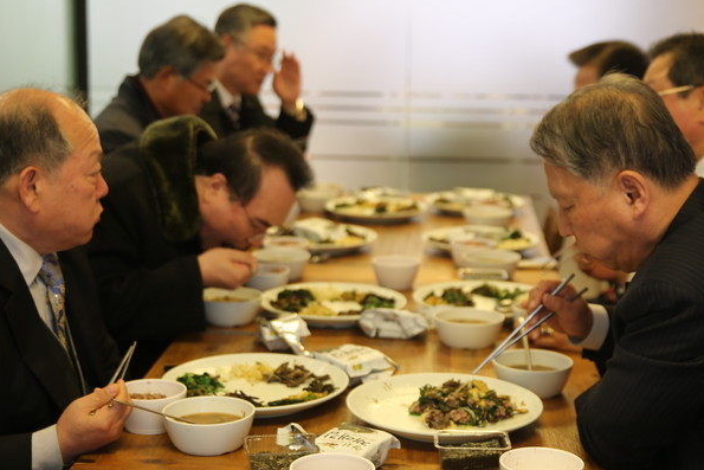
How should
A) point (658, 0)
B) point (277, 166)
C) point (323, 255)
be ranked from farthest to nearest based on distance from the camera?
1. point (658, 0)
2. point (323, 255)
3. point (277, 166)

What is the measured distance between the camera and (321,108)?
5336mm

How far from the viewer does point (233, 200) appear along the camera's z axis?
2.77m

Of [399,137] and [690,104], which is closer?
[690,104]

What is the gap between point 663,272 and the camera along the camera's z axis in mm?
1795

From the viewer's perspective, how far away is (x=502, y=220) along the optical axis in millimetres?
3951

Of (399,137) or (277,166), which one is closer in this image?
(277,166)

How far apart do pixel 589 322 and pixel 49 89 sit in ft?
3.99

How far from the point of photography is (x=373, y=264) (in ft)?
10.00

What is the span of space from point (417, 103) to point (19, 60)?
71.3 inches

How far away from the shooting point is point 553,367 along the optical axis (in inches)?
88.8

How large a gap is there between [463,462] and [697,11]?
12.6 feet

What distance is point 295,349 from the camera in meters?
2.37

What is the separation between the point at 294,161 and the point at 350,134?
2.60 meters

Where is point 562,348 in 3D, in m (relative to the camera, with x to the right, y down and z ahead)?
(0.47, 0.25, 2.48)

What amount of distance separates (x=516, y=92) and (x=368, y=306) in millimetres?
2708

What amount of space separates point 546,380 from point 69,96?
42.3 inches

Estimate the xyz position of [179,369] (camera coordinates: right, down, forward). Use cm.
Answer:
(-34, 27, 223)

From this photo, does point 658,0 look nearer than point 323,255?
No

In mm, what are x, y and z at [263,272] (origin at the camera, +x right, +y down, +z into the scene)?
(-235, 100, 2954)

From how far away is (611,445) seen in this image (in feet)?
5.89

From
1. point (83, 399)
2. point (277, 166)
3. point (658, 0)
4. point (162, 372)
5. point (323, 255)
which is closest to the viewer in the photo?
point (83, 399)

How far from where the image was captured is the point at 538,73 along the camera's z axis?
205 inches
